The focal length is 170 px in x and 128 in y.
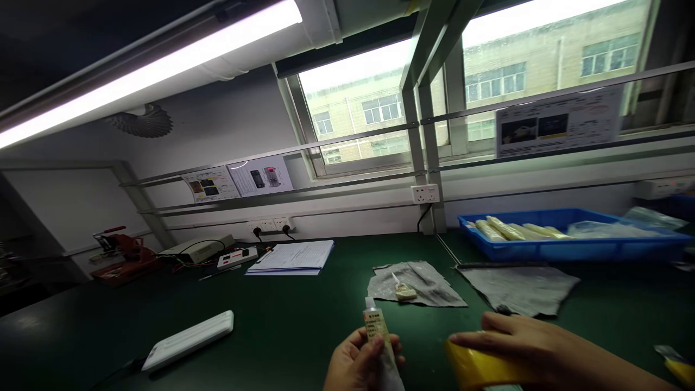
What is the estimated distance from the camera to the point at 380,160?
83.9cm

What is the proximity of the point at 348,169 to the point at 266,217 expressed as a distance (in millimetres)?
551

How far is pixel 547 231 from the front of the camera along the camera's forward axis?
518 mm

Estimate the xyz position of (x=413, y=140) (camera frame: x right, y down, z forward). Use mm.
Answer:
(245, -265, 602)

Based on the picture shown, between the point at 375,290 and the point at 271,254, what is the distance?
0.518m

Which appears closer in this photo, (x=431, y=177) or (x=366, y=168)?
(x=431, y=177)

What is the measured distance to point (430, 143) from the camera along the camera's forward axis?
599mm

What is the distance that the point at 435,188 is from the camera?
1.980ft

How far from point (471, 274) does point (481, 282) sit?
0.036 meters

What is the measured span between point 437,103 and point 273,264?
110.8cm

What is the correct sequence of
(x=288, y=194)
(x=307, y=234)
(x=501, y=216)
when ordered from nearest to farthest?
(x=501, y=216), (x=288, y=194), (x=307, y=234)

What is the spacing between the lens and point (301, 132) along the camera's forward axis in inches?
31.26

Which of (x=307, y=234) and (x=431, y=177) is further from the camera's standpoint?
(x=307, y=234)

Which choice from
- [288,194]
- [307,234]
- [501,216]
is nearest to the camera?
[501,216]

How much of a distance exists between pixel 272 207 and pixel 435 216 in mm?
779

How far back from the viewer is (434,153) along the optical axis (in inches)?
24.07

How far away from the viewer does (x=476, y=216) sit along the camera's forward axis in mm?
635

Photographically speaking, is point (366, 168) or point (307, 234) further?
point (307, 234)

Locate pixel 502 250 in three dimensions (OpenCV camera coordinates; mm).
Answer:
(427, 192, 458)

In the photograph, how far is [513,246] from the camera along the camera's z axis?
17.65 inches

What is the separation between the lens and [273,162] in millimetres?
735

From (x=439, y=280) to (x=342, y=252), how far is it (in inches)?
26.79

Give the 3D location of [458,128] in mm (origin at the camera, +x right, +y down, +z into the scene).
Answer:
(447, -357, 669)
